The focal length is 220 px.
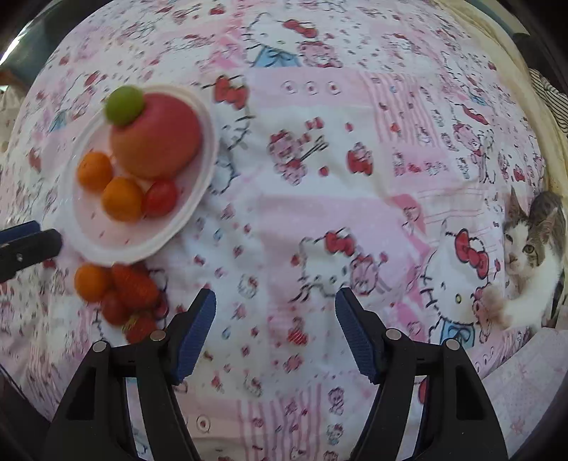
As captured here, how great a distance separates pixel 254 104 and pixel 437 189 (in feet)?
0.627

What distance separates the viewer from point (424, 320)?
150 millimetres

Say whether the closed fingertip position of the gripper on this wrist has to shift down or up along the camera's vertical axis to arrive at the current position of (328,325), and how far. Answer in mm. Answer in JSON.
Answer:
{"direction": "down", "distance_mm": 31}

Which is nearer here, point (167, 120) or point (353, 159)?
point (167, 120)

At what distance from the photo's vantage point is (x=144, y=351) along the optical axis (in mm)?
61

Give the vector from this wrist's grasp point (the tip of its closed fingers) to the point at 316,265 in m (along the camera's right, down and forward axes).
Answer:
(0.029, -0.015, 0.029)

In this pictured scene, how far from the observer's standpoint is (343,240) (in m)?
0.160

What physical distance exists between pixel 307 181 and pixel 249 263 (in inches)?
3.27

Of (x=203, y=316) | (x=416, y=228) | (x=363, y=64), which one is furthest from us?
(x=363, y=64)

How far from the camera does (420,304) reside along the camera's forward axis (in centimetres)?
15.4

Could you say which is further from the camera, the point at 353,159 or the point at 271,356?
the point at 353,159

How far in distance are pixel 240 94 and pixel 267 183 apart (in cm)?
9.7

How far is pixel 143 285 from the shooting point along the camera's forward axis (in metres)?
0.151

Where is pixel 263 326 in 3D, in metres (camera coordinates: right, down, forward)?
(-0.009, 0.070, 0.158)

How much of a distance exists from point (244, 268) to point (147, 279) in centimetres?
8.4

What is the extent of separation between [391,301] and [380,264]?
3.4 centimetres

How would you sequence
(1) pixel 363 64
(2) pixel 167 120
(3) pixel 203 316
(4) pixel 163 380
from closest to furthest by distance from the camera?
(4) pixel 163 380 → (3) pixel 203 316 → (2) pixel 167 120 → (1) pixel 363 64

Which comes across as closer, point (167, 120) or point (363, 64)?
point (167, 120)

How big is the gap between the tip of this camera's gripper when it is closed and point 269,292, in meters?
0.036

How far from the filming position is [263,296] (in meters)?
0.164

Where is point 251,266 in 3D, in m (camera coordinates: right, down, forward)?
(-0.019, 0.024, 0.171)

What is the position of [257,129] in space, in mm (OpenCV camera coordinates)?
(-15, -95, 180)

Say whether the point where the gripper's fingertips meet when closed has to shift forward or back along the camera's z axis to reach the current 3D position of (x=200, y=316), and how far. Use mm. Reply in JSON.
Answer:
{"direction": "back", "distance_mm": 39}

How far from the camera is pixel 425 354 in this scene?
60mm

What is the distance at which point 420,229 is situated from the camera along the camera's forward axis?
0.160 meters

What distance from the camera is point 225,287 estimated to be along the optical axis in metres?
0.171

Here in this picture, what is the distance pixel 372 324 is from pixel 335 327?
81mm
